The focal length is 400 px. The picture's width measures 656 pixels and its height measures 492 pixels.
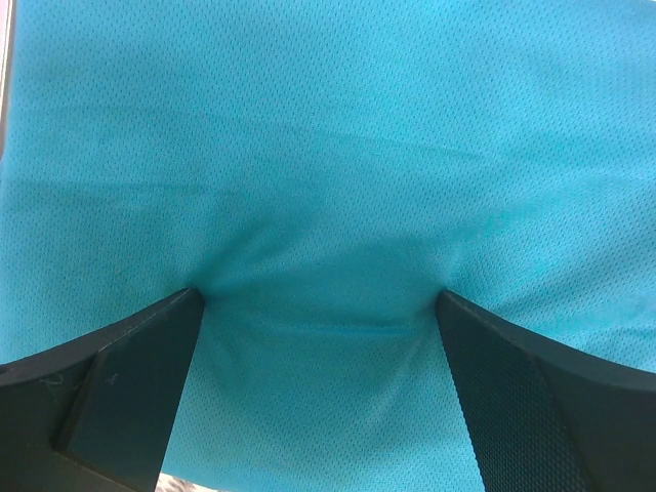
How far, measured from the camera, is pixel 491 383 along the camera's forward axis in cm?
10.1

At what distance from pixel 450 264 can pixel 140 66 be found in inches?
4.61

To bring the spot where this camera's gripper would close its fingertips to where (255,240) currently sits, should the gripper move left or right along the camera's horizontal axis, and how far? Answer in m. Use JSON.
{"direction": "left", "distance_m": 0.020}

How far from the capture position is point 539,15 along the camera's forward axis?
0.393 feet

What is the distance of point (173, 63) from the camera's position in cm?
12.2

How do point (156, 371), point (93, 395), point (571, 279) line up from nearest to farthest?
point (93, 395) → point (156, 371) → point (571, 279)

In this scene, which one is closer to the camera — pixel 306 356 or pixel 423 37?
pixel 423 37

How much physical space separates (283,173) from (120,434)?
0.083 m

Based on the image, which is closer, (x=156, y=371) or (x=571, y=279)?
(x=156, y=371)

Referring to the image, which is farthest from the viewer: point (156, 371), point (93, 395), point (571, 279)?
point (571, 279)

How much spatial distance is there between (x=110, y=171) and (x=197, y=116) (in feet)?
0.112

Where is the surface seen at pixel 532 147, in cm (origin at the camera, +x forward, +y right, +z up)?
(12.5, 6.7, 3.2)

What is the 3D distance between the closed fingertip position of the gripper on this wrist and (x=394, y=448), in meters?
0.065

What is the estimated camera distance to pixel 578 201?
130 millimetres

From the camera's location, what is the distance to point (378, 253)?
0.435ft

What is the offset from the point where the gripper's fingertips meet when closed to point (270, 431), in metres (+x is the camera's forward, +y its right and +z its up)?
(0.003, -0.018, -0.051)

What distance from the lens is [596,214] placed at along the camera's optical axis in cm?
13.0

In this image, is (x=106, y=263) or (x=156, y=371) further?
(x=106, y=263)

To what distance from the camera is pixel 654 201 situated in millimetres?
131

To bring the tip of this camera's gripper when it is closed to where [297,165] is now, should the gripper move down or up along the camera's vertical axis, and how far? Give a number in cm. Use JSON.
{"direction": "up", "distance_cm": 4.5}

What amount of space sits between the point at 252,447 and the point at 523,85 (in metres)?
0.158

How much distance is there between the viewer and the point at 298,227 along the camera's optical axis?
0.432ft

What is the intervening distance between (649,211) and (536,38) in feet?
0.226

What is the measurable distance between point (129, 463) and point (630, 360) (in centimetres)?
17.0

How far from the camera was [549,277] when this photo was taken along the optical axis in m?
0.134

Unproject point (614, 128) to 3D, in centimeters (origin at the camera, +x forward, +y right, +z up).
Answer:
(12.4, 9.2, 3.8)

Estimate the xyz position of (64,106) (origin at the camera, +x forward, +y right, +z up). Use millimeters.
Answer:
(125, -81, 45)
